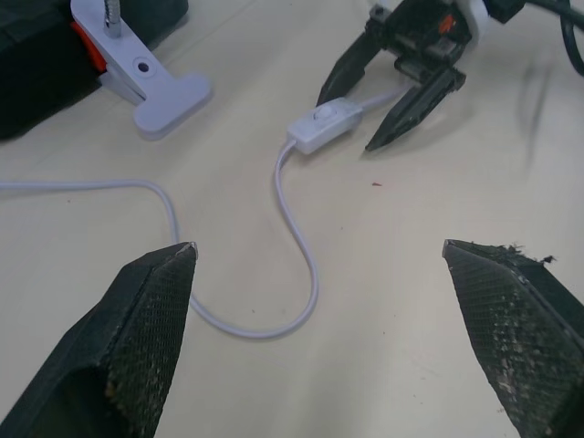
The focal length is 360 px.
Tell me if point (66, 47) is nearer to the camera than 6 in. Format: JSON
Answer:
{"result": false}
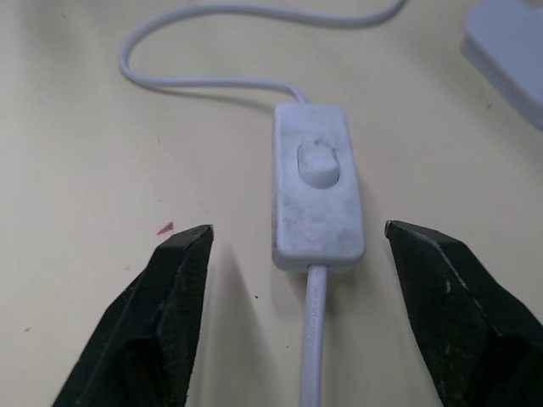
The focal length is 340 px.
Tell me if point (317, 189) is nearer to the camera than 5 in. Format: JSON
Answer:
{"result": true}
